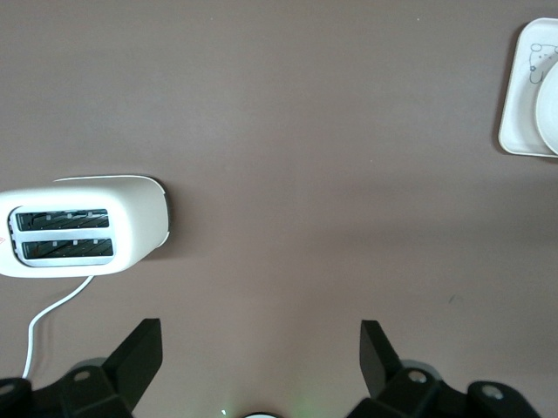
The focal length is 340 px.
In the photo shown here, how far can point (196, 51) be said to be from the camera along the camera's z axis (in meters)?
0.570

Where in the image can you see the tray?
[519, 113]

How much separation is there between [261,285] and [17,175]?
490mm

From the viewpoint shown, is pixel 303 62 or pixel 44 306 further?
pixel 44 306

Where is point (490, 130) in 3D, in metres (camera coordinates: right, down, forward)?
(0.369, -0.146, 0.592)

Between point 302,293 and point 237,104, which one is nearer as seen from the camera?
point 237,104

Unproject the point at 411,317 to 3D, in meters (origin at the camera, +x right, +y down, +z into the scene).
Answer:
(0.255, 0.206, 0.662)

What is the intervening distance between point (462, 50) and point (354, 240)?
0.375 meters

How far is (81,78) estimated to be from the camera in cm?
57.9

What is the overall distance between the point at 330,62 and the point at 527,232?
0.482 m

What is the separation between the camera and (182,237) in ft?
2.077

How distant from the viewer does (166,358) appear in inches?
26.85

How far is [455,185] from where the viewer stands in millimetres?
611

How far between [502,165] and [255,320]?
543mm

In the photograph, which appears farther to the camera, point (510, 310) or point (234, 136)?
point (510, 310)

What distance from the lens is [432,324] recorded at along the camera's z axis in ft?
2.182

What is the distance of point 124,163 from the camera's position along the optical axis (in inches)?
23.88

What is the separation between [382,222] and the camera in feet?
2.051
